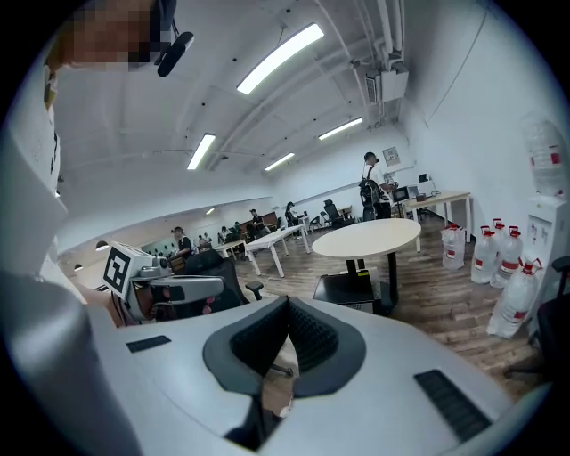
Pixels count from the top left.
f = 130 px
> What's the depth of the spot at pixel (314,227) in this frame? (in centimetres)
Approximately 648.8 centimetres
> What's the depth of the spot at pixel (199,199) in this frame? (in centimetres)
Approximately 414.4 centimetres
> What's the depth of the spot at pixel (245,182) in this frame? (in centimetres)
Approximately 575.7 centimetres
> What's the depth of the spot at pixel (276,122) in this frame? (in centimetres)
Approximately 332.3 centimetres
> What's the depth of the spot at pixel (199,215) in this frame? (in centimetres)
Approximately 605.3 centimetres
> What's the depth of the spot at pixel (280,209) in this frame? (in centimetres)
Approximately 740.1 centimetres
